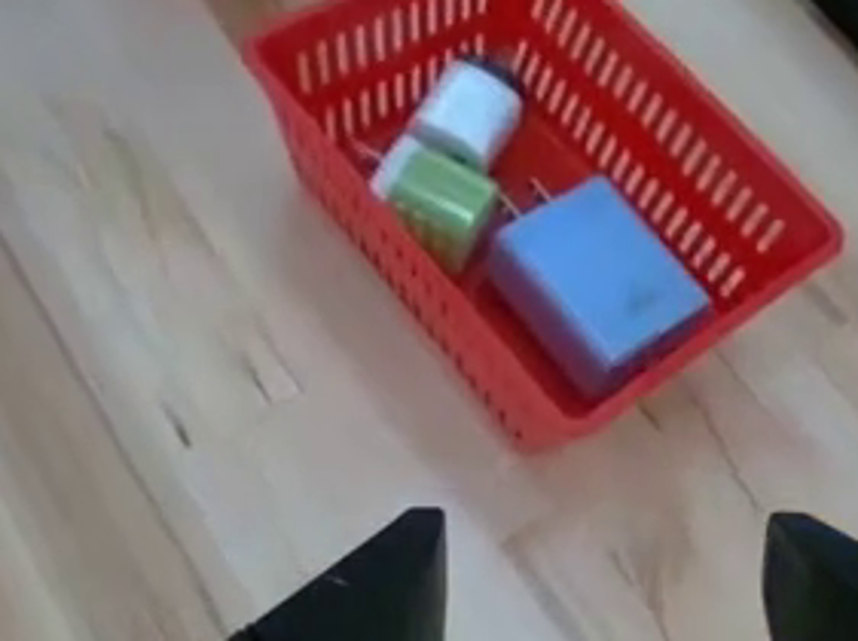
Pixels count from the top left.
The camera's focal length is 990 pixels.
<question>which way must the blue block at (584,270) travel sideways to end up centred in the photo?</question>
<answer>left</answer>
<question>the move from the blue block at (584,270) to the white cylinder at (468,114) in camera left/right, up/down, forward/back?</question>
<answer>left: 1.4 inches, then up: 2.0 inches, then forward: 0.6 inches</answer>
<question>if the fingers only open to 1.8 inches, is the white cylinder at (468,114) narrow enough for them? Reply YES or NO.</question>
<answer>YES</answer>
